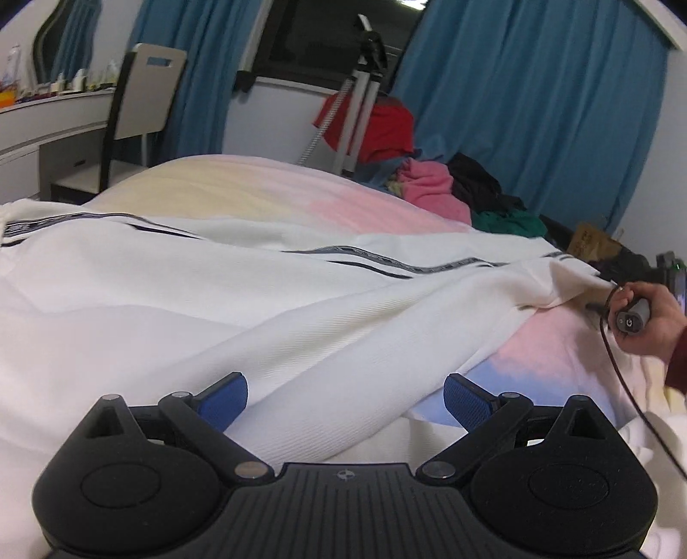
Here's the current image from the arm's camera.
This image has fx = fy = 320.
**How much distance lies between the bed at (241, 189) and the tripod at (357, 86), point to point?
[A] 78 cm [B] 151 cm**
[A]

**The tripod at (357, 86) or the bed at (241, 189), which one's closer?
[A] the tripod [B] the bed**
[B]

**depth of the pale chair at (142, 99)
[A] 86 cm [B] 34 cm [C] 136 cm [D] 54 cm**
[A]

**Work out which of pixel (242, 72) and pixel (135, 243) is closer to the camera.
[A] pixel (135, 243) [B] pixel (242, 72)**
[A]

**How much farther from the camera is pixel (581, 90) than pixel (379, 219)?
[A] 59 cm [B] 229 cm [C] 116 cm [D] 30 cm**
[A]

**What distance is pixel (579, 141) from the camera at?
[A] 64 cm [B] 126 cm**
[B]

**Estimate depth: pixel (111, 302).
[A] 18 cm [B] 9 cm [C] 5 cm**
[A]

